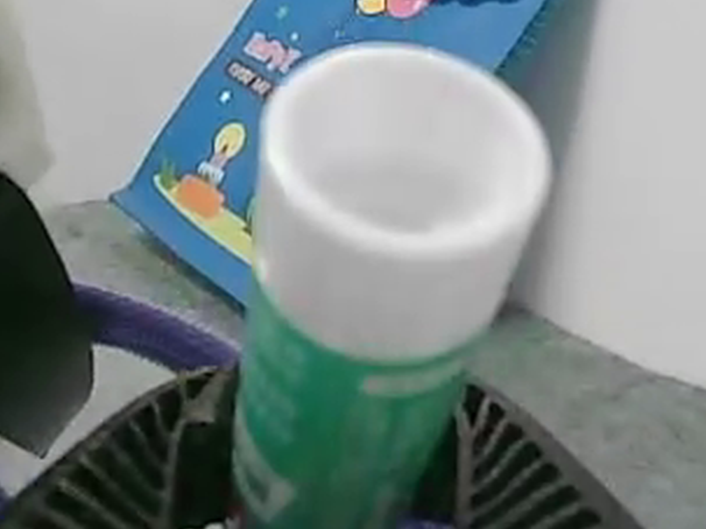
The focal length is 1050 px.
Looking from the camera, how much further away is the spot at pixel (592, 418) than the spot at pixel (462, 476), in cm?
36.7
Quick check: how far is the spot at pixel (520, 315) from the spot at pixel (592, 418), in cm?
10.6
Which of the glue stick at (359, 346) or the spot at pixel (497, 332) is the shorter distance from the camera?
glue stick at (359, 346)
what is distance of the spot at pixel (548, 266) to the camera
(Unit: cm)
58.9
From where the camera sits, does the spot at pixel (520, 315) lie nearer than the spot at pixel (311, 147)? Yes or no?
no
